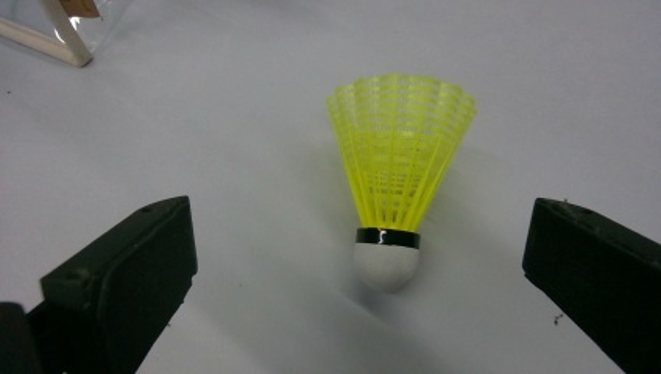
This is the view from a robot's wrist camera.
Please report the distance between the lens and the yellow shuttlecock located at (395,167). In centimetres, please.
The yellow shuttlecock located at (395,167) sits about 13.2 cm away.

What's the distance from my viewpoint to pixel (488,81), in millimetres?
Roughly 198 mm.

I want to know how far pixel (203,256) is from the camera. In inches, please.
About 6.1 in.

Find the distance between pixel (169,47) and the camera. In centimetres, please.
Somewhere near 22.1 cm.

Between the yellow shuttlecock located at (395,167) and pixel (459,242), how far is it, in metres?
Just about 0.053 m.

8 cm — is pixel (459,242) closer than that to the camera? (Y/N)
N

